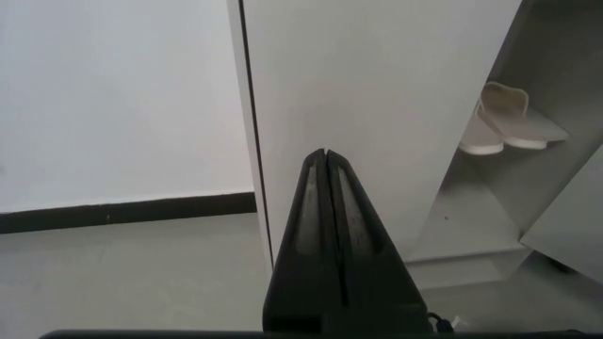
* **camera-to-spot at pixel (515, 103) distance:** 21 in
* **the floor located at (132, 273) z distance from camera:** 27 in
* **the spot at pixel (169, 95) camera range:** 23 in
